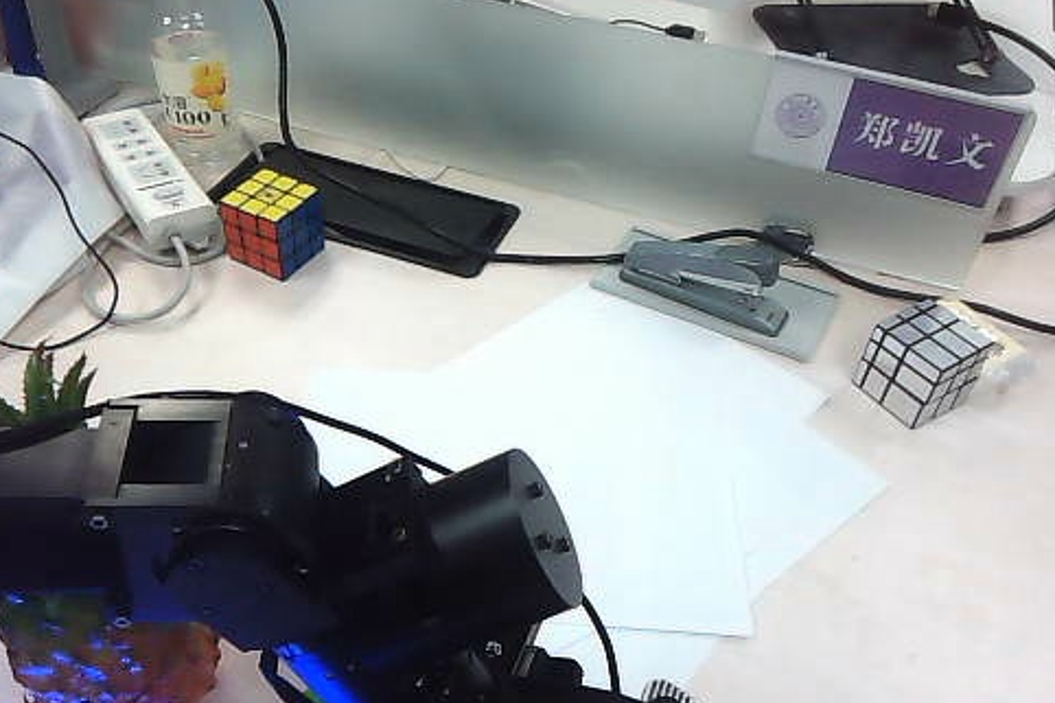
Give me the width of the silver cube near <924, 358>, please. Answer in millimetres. The span of the silver cube near <924, 358> from edge to edge is 82 millimetres.
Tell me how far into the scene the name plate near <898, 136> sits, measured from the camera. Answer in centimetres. Measured from the camera, the name plate near <898, 136> is 75.3 centimetres away.
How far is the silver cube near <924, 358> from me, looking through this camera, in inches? From the viewpoint of this photo, the silver cube near <924, 358> is 26.9 inches away.
